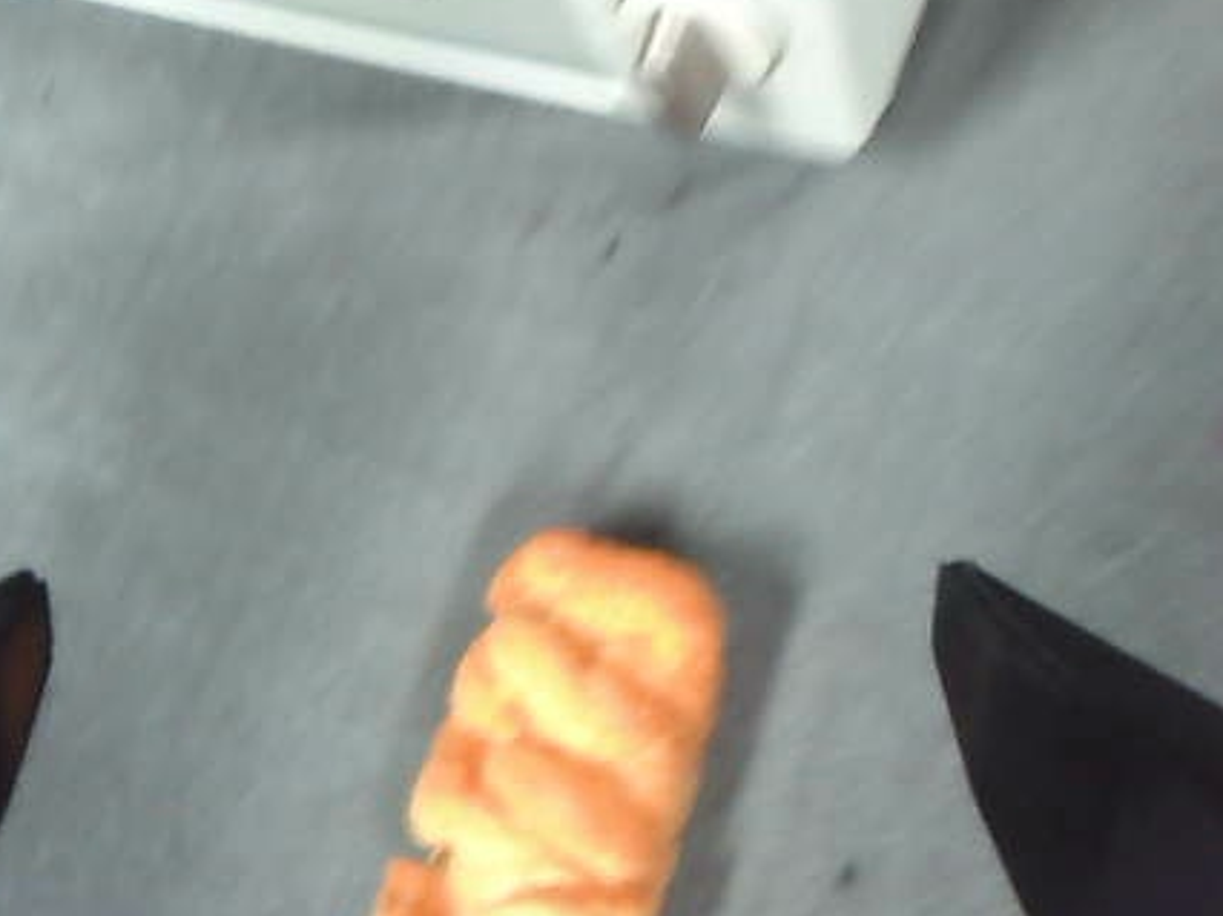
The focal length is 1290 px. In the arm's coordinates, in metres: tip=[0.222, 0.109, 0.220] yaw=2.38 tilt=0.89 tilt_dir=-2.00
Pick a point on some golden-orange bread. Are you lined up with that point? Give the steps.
Golden-orange bread: pixel (555, 791)
Where the gripper would land if it went straight down: (826, 798)
Gap right in the image ≈ -0.050 m
Gap up in the image ≈ -0.002 m
Image right, in the arm's axes = (cos(yaw), sin(yaw)) = (cos(2.38), sin(2.38)) = (-0.724, 0.690)
Image up, in the arm's axes = (-sin(yaw), cos(yaw)) = (-0.690, -0.724)
Move = gap right × image right + gap up × image up = -0.050 × (-0.724, 0.690) + (-0.002) × (-0.690, -0.724) = (0.038, -0.033) m
New position = tip + move = (0.222, 0.109) + (0.038, -0.033) = (0.260, 0.076) m
Distance to move = √(0.038² + (-0.033)²) = 0.050 m
Lined up (within 0.02 m)? 0.050 ≥ 0.02, so no
